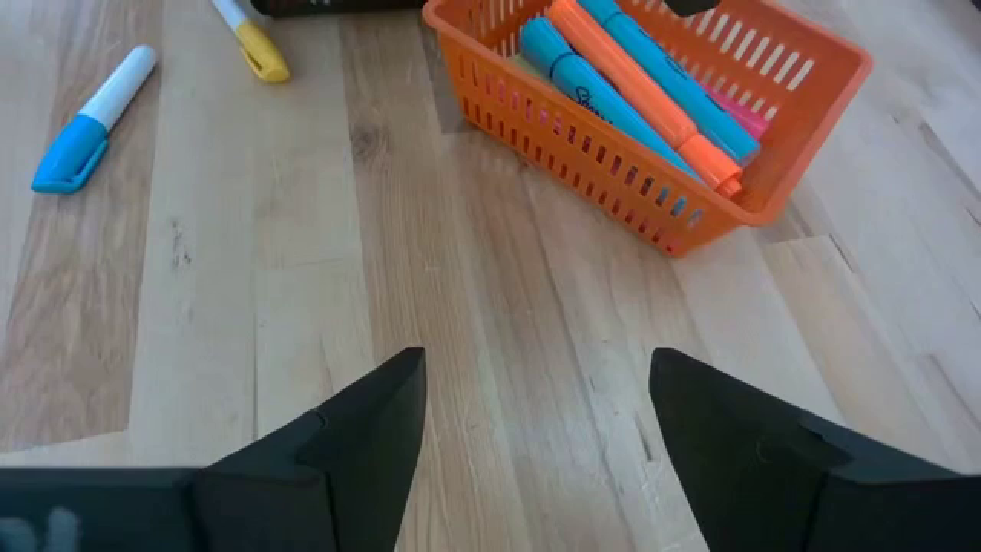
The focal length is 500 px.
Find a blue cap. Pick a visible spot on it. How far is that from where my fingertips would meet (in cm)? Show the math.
Where the fingertips would meet: at (541, 363), depth ≈ 10.9 cm
Blue cap: at (80, 146), depth ≈ 21.1 cm
Forward = object depth - fingertip depth = 21.1 - 10.9 = 10.2 cm
Right of the fingertips ≈ -18.7 cm
Down from the fingertips ≈ -7.5 cm
Total distance = √(forward² + right² + down²) = √(10.2² + (-18.7)² + (-7.5)²) = 22.6 cm
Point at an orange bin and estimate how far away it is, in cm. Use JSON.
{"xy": [757, 54], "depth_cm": 22.9}
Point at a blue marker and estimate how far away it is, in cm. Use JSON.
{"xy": [546, 51], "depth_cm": 22.3}
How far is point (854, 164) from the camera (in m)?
0.25
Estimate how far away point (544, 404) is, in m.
0.19
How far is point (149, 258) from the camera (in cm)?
20.1
